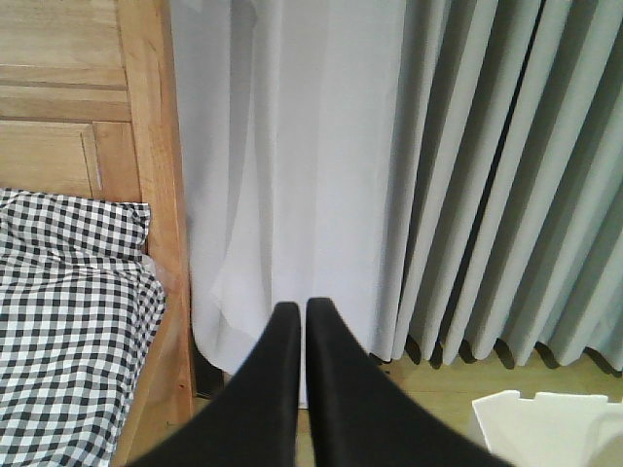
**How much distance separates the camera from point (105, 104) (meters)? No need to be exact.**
0.78 m

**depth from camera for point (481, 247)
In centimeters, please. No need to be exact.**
115 cm

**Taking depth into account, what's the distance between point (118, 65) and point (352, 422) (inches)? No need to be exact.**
31 in

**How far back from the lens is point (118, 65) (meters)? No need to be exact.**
0.75 m

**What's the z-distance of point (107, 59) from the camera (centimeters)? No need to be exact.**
74 cm

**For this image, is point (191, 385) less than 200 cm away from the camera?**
yep

